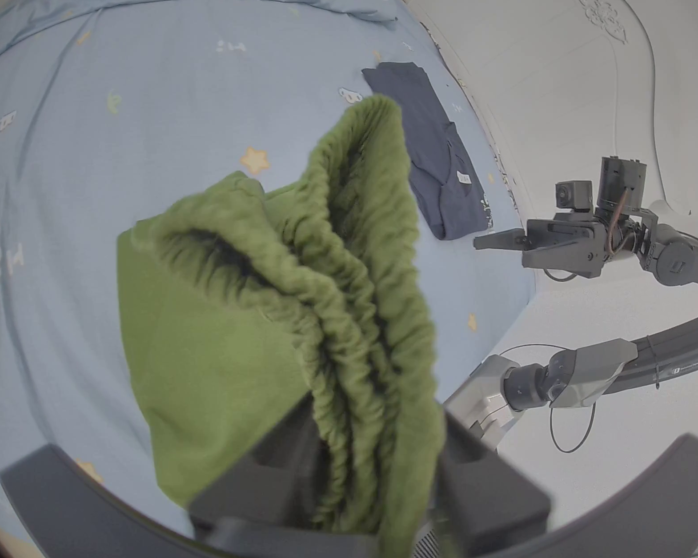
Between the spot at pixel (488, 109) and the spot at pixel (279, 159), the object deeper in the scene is the spot at pixel (488, 109).
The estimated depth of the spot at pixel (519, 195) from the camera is 0.599 m.
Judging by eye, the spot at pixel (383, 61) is 0.407 m from the camera.
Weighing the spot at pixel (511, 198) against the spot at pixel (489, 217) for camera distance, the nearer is the spot at pixel (489, 217).
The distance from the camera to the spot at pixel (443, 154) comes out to 0.417 m.
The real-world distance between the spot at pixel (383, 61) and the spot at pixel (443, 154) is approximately 0.285 m.
